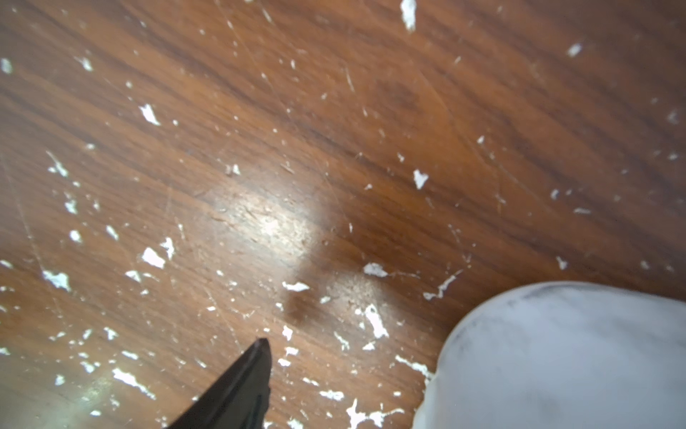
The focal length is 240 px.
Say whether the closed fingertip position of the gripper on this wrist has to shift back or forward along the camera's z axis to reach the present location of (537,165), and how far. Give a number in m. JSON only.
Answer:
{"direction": "back", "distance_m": 0.021}

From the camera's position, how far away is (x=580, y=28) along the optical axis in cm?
6.3

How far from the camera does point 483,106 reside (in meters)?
0.071

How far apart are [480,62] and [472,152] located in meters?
0.023

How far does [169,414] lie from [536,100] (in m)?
0.226

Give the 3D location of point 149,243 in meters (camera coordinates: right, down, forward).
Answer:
(-0.086, 0.011, 0.104)

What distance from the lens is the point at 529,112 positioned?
7.0 centimetres

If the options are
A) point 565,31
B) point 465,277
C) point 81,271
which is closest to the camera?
point 565,31

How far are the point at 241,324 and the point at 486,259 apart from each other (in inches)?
4.21

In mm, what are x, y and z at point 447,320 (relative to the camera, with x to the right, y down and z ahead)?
(40, 39, 96)

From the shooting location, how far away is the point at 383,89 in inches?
2.89

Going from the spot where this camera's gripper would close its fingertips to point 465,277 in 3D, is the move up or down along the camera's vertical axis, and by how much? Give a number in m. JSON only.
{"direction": "up", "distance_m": 0.030}

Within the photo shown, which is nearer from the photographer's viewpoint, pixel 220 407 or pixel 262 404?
pixel 220 407

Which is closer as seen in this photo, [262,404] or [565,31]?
[565,31]

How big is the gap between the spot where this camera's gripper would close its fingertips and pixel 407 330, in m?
0.025

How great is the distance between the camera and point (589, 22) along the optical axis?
0.062 m

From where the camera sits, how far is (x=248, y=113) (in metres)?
0.081

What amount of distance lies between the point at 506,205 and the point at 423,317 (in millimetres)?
50

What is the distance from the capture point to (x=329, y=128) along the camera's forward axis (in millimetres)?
79

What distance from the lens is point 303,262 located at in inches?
3.80

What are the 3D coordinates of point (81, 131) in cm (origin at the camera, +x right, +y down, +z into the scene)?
(-10.2, -3.0, 9.2)

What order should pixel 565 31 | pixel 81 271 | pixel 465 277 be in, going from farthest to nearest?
1. pixel 81 271
2. pixel 465 277
3. pixel 565 31

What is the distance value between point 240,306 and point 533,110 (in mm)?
128

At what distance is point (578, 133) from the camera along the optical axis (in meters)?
0.070

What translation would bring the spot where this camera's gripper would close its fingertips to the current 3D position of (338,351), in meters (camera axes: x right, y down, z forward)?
(-0.005, 0.006, 0.013)

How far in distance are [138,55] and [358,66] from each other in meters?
0.074

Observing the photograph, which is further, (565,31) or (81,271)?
(81,271)
